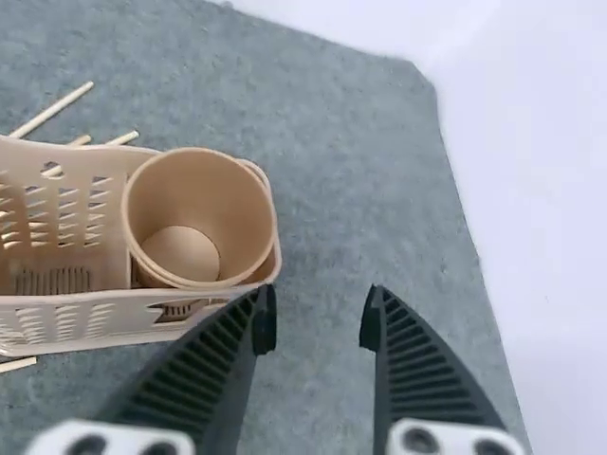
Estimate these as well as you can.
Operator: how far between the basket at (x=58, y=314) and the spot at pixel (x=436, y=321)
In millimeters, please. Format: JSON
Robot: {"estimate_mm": 385}
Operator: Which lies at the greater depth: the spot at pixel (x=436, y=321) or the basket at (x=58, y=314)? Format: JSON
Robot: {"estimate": "spot at pixel (x=436, y=321)"}
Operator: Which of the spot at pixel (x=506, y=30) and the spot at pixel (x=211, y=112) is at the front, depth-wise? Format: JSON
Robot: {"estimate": "spot at pixel (x=211, y=112)"}
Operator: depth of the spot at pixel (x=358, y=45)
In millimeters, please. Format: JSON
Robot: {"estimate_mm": 602}
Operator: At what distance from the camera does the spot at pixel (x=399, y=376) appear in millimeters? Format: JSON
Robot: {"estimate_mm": 93}
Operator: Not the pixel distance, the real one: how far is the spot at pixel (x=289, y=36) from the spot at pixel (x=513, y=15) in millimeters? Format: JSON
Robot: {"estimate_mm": 288}
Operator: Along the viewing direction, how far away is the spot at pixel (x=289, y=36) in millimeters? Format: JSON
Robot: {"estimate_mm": 543}
